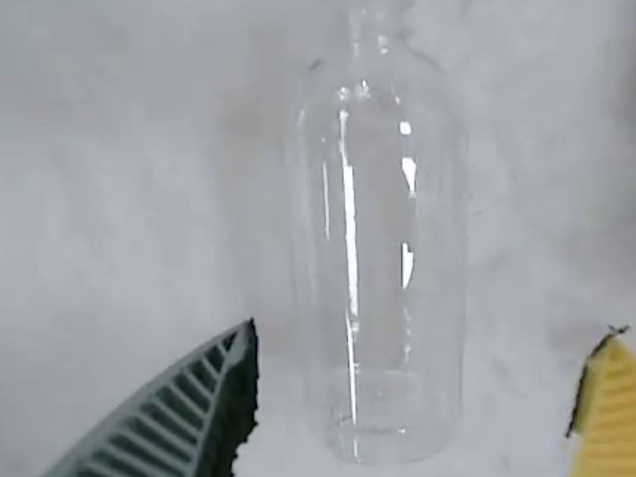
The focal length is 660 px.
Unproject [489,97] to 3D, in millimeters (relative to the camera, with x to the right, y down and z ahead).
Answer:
(43, -35, 166)

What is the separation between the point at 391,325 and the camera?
19.2 cm

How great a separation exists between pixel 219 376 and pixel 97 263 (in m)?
0.088

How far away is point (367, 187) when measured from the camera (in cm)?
17.5

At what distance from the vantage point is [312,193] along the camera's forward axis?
17.6 cm

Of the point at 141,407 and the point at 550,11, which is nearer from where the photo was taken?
the point at 141,407

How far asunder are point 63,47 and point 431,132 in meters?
0.093

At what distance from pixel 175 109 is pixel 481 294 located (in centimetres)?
9.7

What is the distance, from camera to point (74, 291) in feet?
0.615

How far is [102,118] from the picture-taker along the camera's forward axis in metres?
0.168

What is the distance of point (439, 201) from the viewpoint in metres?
0.177

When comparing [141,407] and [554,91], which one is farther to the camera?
[554,91]

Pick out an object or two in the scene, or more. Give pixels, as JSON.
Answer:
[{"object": "clear plastic bottle", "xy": [384, 241]}]

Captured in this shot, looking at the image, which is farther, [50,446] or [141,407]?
[50,446]

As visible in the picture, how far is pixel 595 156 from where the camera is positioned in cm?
17.2

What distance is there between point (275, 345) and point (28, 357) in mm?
73

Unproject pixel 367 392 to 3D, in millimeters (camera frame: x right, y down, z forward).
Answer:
(15, 47, 201)

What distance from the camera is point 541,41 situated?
0.161 m
